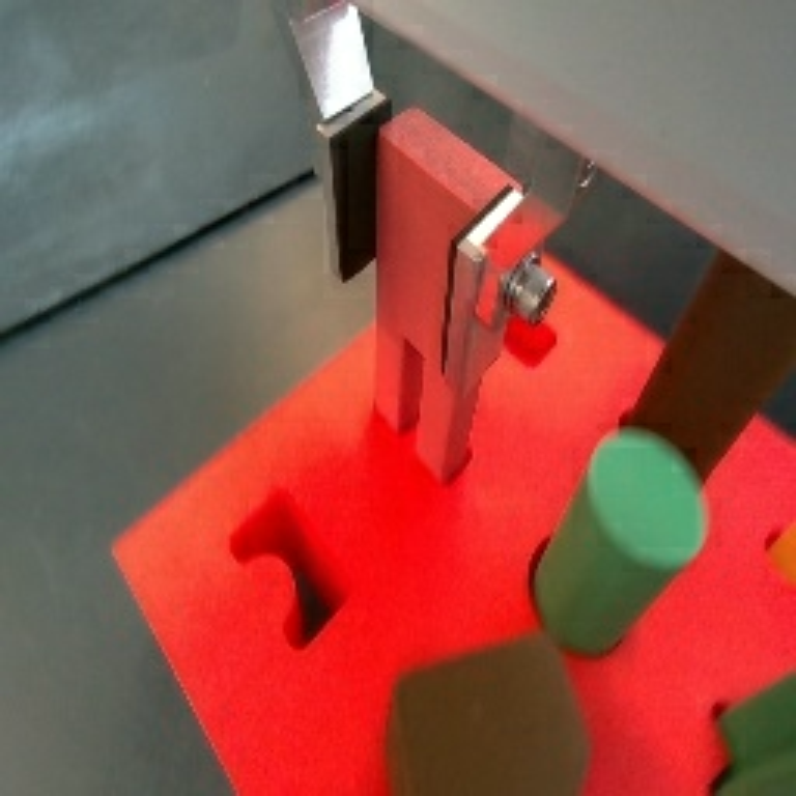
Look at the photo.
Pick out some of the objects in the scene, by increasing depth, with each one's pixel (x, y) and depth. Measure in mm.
- brown wooden block: [505, 719], 104 mm
- green cylinder: [635, 517], 130 mm
- green block: [763, 726], 137 mm
- brown wooden block: [735, 343], 154 mm
- red foam board: [418, 570], 173 mm
- orange block: [782, 551], 181 mm

